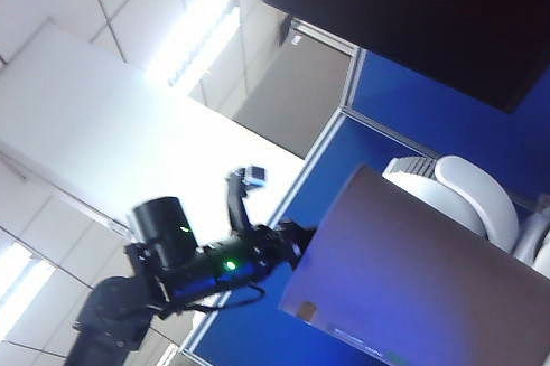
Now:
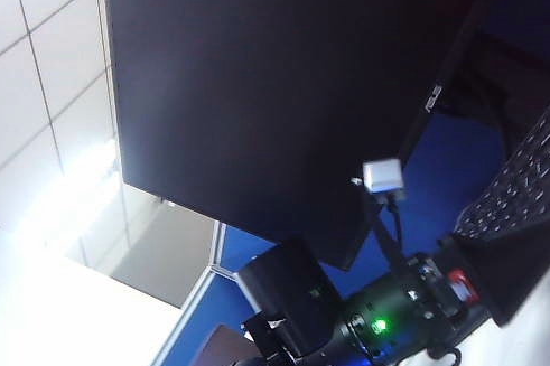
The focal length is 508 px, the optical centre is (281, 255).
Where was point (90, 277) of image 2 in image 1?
[213, 119]
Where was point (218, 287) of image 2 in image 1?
[348, 132]
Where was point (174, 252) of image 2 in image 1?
[295, 97]
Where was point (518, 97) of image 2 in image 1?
out of view
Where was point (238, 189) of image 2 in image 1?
[392, 7]
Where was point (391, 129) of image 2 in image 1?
out of view
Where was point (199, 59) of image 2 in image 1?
out of view
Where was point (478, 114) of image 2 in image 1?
out of view
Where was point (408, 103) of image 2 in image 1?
out of view
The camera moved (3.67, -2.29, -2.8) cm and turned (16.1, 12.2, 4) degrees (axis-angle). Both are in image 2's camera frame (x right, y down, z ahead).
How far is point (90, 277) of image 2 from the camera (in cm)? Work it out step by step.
In image 1: (213, 119)
Lens distortion: small
Without the rotation = (213, 119) rotated by (-16.1, -12.2, -4) degrees = (97, 271)
Shift in x = 97 − 90 = 7 px, too small to triangulate
Depth ≈ 212.5 cm
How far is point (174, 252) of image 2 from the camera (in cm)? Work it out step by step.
In image 1: (295, 97)
Lens distortion: small
Without the rotation = (295, 97) rotated by (-16.1, -12.2, -4) degrees = (181, 247)
Shift in x = 181 − 174 = 7 px, too small to triangulate
Depth ≈ 230.6 cm
